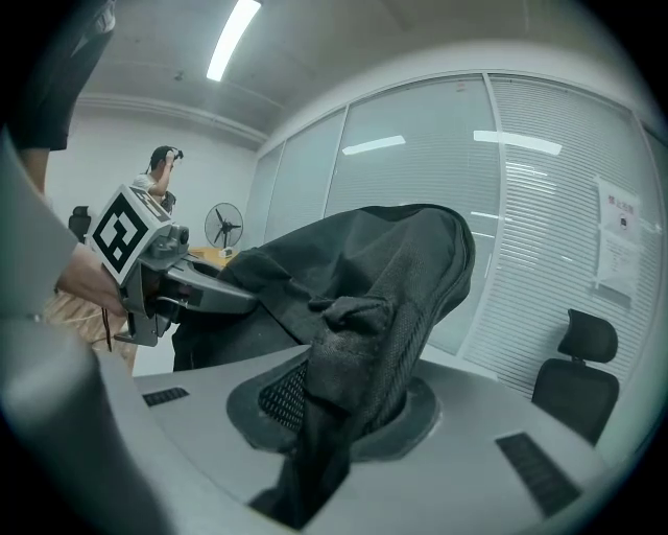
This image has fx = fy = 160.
Along the camera's viewing axis, the spot at (275,198) is 5.7 feet out.
Of the spot at (230,272) and the spot at (254,130), the one with the larger depth is the spot at (254,130).
The spot at (218,147) is at a depth of 6.3 feet.
